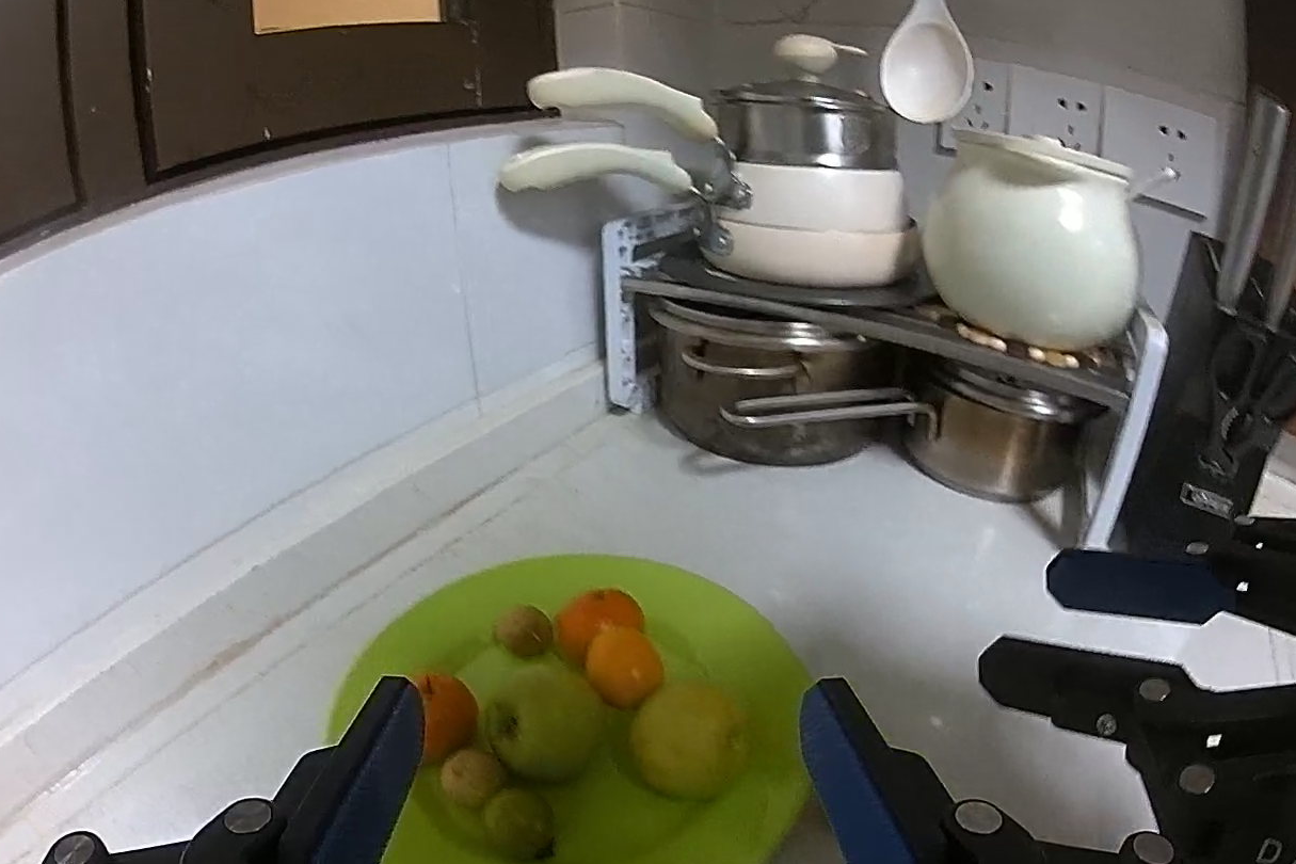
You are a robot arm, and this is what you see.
<question>Which way across the photo must the green apple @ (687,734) be dragged so that it reaches the pot @ (995,441)? Answer right or left. Return JSON.</question>
<answer>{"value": "right"}</answer>
<question>From the camera's viewpoint, does the pot @ (995,441) sit closer or farther than the green apple? Return JSON.</question>
<answer>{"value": "farther"}</answer>
<question>On screen, is the pot @ (995,441) positioned down or up compared with the green apple? Return JSON.</question>
<answer>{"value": "up"}</answer>
<question>Assess: is the green apple narrow enough for a finger spread of 2 centimetres? Return JSON.</question>
<answer>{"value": false}</answer>
